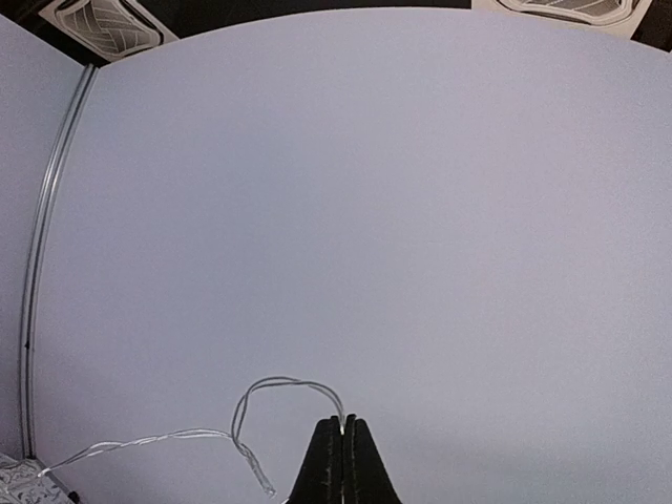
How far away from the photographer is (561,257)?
0.34m

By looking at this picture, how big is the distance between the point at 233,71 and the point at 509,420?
0.60m

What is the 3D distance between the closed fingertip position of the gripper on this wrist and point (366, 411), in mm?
307

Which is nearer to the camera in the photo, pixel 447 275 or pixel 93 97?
pixel 447 275

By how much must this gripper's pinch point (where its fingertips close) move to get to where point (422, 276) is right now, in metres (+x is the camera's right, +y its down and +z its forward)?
(0.090, -0.024, 0.283)

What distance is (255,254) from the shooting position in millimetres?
438

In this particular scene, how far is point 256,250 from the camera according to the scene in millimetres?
438

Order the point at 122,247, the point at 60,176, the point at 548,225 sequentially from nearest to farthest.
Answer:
the point at 548,225
the point at 122,247
the point at 60,176

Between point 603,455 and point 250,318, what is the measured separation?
1.506ft

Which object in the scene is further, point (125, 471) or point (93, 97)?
point (93, 97)

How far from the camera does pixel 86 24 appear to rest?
1825 mm

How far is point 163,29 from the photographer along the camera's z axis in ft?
6.59

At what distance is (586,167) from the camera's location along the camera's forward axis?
1.102ft

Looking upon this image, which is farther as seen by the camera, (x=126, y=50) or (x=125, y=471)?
(x=126, y=50)

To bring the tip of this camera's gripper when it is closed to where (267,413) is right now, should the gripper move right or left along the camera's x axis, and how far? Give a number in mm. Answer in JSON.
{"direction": "left", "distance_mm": 88}

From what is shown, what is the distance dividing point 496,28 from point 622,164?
0.783 ft

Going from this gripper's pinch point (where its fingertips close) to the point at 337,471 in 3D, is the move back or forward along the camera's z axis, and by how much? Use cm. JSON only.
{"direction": "back", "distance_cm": 2.2}

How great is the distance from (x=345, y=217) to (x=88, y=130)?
616 millimetres

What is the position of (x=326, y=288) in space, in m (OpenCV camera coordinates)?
(-0.013, 0.043, 0.406)

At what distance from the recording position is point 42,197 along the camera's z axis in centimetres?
59.6

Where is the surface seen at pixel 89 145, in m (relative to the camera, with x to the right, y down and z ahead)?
(-0.512, -0.216, 0.596)

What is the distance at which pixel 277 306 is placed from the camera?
1.378 feet

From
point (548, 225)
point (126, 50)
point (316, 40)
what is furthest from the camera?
point (126, 50)

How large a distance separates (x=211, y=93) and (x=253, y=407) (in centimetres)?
46.1

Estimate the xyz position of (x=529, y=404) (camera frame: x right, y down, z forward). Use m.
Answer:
(0.205, 0.165, 0.321)

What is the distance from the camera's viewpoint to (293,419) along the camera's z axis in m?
0.39

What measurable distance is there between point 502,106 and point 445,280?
0.22 metres
